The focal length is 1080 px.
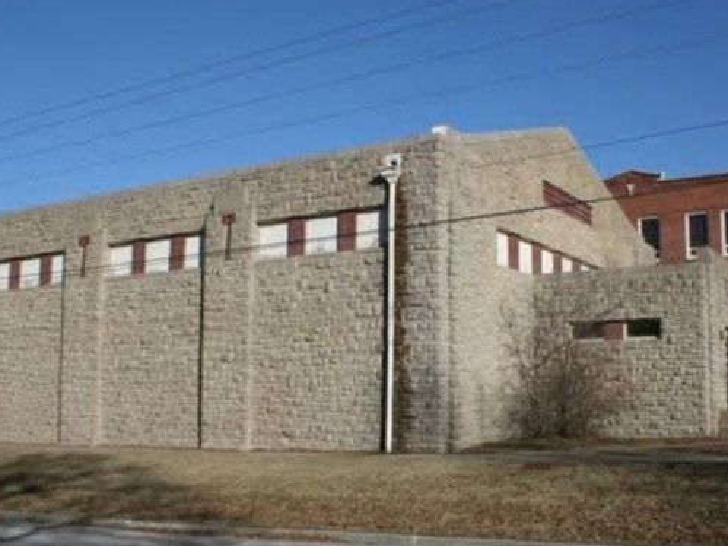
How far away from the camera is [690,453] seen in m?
21.9

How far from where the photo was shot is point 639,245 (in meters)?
40.9

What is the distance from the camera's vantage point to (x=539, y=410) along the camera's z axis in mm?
28799

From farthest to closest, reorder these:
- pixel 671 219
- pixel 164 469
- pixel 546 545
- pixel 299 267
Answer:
pixel 671 219, pixel 299 267, pixel 164 469, pixel 546 545

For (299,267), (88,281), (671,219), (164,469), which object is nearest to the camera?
(164,469)

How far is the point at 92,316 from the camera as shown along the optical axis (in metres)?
34.4

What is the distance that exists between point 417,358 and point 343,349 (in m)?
2.35

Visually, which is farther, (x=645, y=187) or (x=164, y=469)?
(x=645, y=187)

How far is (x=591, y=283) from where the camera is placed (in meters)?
29.8

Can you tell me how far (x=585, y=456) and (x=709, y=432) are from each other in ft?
24.8

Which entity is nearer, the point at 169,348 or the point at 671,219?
the point at 169,348

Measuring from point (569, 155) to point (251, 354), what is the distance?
484 inches

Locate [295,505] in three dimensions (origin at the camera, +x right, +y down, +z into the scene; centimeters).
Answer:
(-112, 381, 1776)

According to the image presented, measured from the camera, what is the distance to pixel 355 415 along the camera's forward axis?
27308 millimetres

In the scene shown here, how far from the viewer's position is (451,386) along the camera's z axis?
85.3 feet

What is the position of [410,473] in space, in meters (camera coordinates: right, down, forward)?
(0.86, 3.70, 19.97)

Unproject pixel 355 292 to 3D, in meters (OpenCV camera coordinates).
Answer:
(-0.22, 0.50, 27.71)

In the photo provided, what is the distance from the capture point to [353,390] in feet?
90.0

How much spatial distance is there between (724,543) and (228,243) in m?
19.9

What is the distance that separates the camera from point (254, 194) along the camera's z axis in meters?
30.2

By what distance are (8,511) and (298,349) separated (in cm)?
1048

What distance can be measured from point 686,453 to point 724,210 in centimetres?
3392

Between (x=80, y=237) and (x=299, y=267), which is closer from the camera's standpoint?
(x=299, y=267)
